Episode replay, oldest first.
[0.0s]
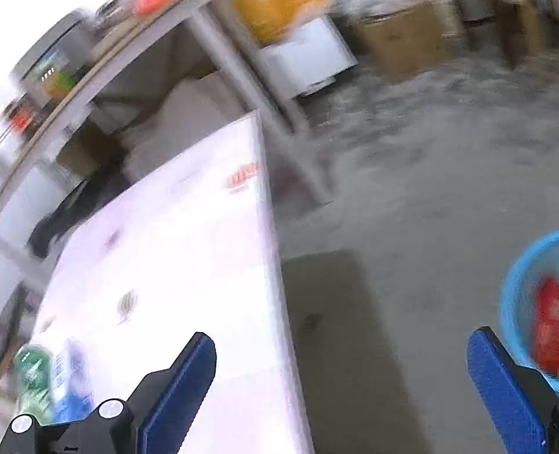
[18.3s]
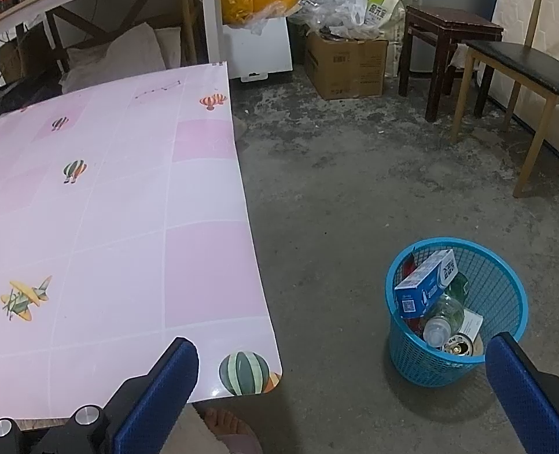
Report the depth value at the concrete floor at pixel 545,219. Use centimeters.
Around 88.4 centimetres
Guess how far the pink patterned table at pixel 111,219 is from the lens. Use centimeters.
Around 31.2 centimetres
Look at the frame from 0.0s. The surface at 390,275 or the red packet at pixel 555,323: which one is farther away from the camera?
The surface at 390,275
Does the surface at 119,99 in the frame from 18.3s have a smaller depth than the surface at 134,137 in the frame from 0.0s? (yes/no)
Yes
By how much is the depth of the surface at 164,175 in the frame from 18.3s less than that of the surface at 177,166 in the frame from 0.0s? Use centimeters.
24.0 centimetres
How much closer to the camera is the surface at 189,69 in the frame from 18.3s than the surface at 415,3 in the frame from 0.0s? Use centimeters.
49.7 centimetres
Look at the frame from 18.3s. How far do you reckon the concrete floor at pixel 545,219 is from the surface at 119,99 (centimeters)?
Around 116.4 centimetres
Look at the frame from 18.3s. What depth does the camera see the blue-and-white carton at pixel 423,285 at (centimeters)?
Around 46.2 centimetres
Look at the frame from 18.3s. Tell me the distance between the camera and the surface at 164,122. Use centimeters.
Around 44.4 centimetres
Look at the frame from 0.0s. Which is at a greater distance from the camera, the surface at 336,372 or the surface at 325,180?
The surface at 325,180
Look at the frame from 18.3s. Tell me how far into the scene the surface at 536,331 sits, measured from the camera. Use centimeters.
Around 63.7 centimetres
